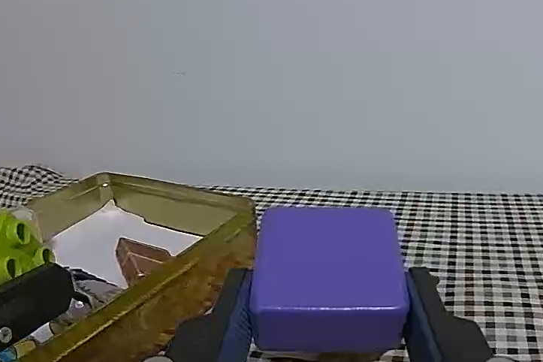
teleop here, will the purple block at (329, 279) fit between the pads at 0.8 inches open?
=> Nope
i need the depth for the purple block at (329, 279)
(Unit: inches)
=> Approximately 4.6 inches
